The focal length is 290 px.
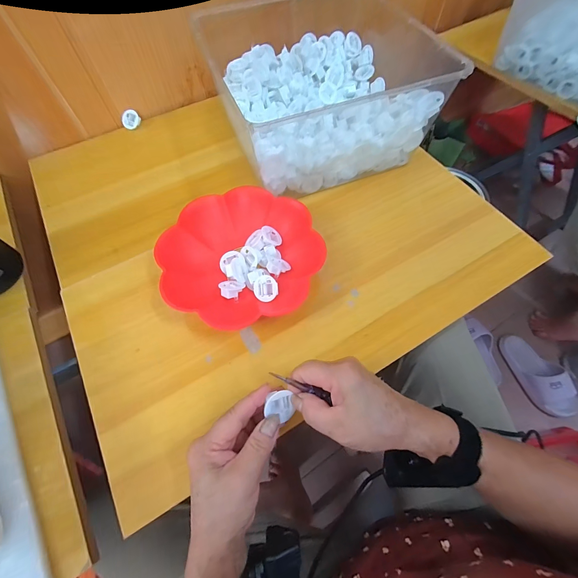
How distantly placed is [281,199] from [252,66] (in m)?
0.248

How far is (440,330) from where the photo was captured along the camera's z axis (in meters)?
0.356

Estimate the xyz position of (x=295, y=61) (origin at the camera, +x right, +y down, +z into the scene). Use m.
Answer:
(0.010, -0.379, 0.488)

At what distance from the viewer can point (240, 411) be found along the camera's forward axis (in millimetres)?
259

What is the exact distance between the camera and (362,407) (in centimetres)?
23.3

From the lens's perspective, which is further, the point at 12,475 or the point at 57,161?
the point at 57,161

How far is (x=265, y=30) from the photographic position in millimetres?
568

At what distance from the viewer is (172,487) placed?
28.8cm

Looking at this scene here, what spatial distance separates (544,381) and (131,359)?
37.24 inches

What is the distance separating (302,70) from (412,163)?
0.807 ft

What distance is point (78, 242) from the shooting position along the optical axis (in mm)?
410

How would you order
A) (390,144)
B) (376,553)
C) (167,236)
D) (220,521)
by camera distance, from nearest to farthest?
1. (220,521)
2. (376,553)
3. (167,236)
4. (390,144)

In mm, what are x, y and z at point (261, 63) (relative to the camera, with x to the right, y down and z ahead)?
(-44, -360, 468)

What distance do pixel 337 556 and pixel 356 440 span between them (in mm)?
217

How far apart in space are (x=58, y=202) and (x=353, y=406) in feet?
1.641

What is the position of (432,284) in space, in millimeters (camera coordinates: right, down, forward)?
(193, -6, 394)

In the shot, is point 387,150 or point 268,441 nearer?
point 268,441

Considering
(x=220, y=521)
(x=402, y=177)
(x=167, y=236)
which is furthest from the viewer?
(x=402, y=177)

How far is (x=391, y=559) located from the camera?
27.3 cm

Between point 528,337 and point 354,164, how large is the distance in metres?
0.821

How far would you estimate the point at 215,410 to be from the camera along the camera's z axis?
0.319m

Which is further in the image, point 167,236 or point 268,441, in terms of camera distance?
point 167,236

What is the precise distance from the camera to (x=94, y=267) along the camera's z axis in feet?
1.313
